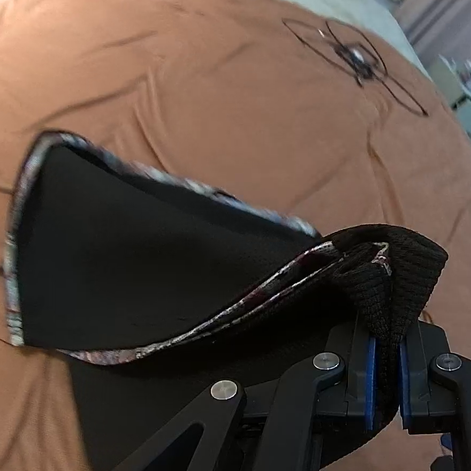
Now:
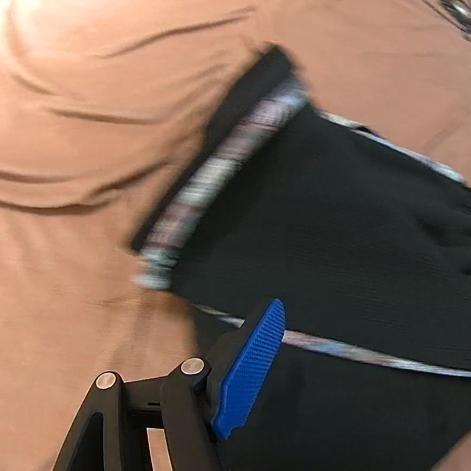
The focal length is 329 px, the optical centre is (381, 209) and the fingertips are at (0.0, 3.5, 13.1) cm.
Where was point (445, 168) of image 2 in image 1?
[299, 222]
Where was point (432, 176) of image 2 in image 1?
[280, 231]
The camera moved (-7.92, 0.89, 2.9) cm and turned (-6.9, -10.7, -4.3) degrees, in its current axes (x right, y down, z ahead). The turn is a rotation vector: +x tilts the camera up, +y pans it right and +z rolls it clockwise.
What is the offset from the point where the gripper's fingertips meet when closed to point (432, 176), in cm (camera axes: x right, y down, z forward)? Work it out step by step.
Match in image 1: (280, 231)
Lens distortion: small
Without the rotation = (280, 231) rotated by (6.9, 10.7, 4.3) degrees = (344, 186)
Shift in x = 344 - 432 = -88 px
Pixels from centre = 344 - 381 = -37 px
Depth = (focal length × move right - pixels from centre × move ahead) / shift = (329 × (-7.92) - (-37) × 2.9) / (-88) = (-2605.68 - (-107.3)) / (-88) = -2498.38 / (-88) = 28.4 cm
Right of the camera = (x - centre x) × depth / focal length = (432 - 381) × 28.4 / 329 = 4.4 cm
Down from the camera = (y - centre y) × depth / focal length = (176 - 209) × 28.4 / 329 = -2.8 cm
Offset = (right, down, depth) - fingertips = (4.4, -2.8, 28.4) - (0.0, 3.5, 13.1) = (4.4, -6.3, 15.3) cm
If I closed now, would that point be between the fingertips? no
